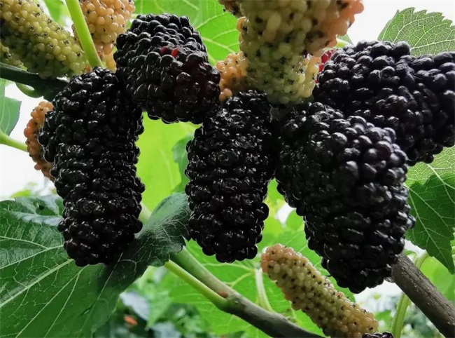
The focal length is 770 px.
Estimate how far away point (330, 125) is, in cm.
12.4
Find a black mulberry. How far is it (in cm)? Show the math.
Position in the image: (94, 165)
Edges: (90, 73), (99, 262)
Span in the image = sqrt((99 - 90)^2 + (262 - 73)^2) = 189 px
Actual span: about 3.4 cm
Distance = focal length * actual span / span in the image = 770 * 3.4 / 189 = 13.9 cm
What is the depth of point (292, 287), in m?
0.152
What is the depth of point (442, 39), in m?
0.161
